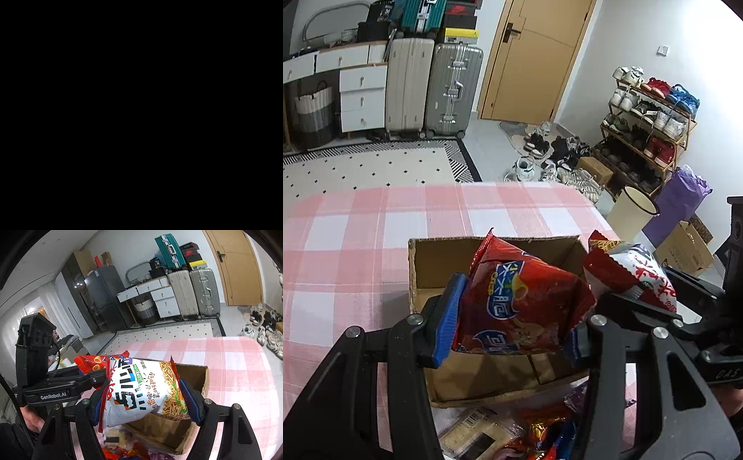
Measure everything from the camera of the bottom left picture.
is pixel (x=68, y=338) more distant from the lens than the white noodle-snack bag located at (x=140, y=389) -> yes
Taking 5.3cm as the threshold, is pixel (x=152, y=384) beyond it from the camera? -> yes
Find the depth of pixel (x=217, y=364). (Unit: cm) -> 30.0cm
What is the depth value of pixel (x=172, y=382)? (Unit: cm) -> 10.3cm
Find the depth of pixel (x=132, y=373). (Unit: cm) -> 10.2cm
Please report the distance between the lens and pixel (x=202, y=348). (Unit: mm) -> 388mm
